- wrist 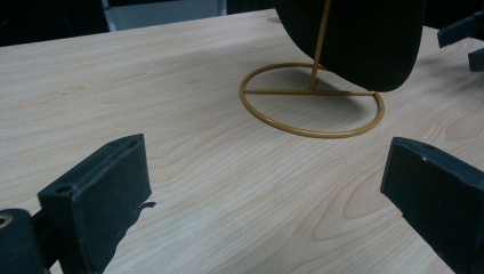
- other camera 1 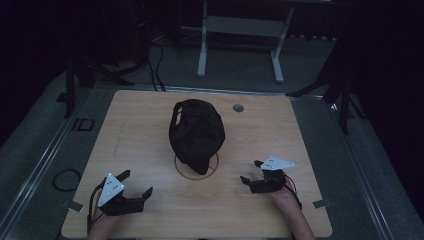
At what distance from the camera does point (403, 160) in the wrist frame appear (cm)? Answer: Somewhere near 7.9 cm.
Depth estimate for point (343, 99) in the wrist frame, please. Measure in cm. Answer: That's 27.9 cm.
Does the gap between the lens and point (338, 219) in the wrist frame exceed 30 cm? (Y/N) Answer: N
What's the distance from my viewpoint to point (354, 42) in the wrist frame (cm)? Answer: Maybe 21.9 cm.
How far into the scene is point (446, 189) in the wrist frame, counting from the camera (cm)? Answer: Around 6.5 cm.
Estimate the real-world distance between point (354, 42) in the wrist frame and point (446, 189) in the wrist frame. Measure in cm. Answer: I get 18.7 cm.
